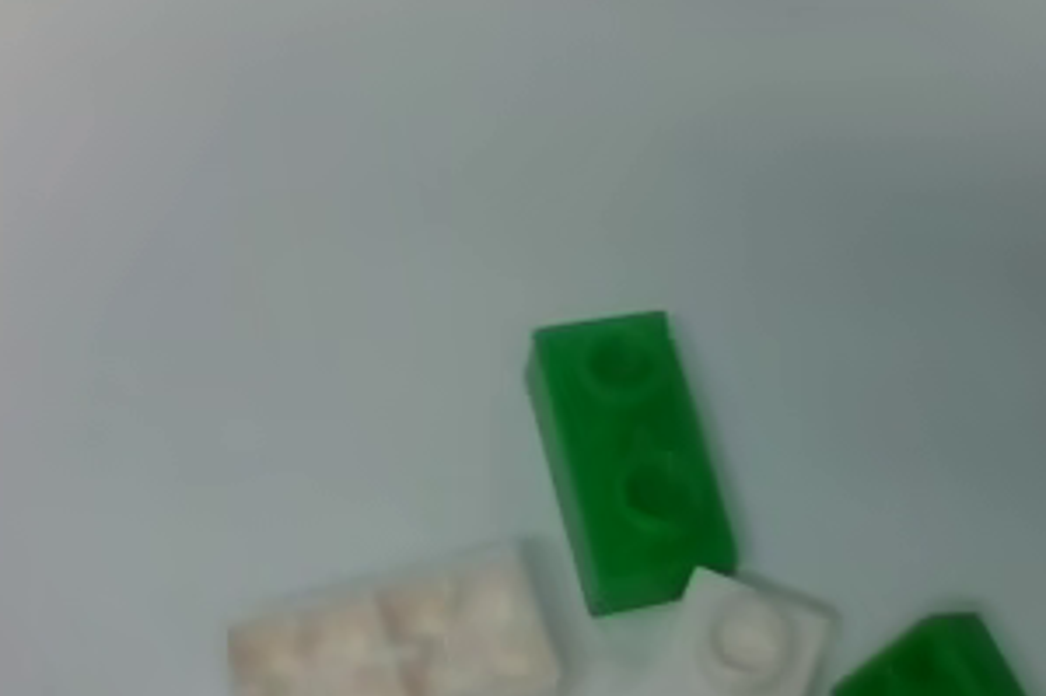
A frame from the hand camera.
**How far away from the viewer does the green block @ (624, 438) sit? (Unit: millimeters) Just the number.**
230

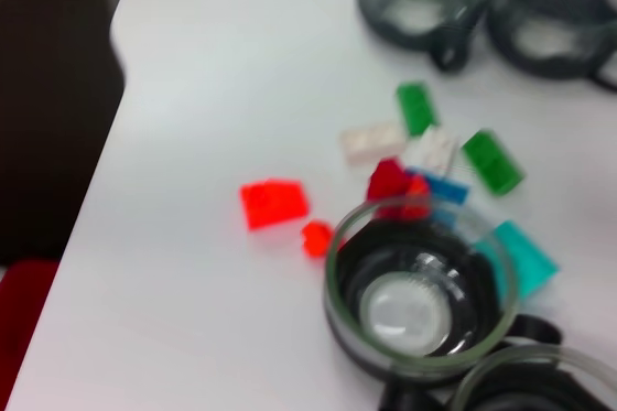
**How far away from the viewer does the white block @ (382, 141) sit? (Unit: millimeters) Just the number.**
359

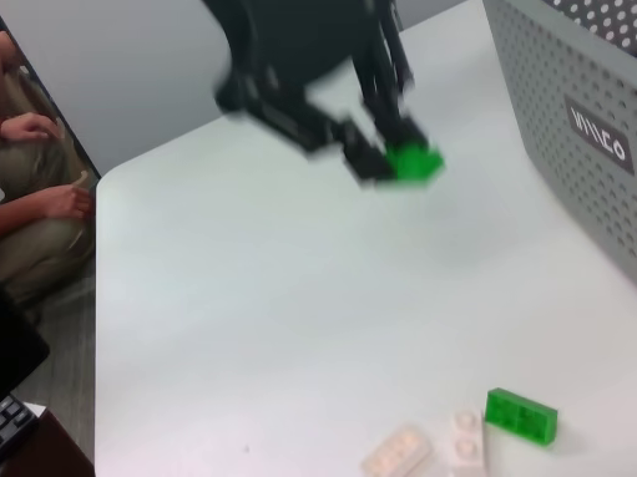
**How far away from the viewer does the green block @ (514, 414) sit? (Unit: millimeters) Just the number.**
362

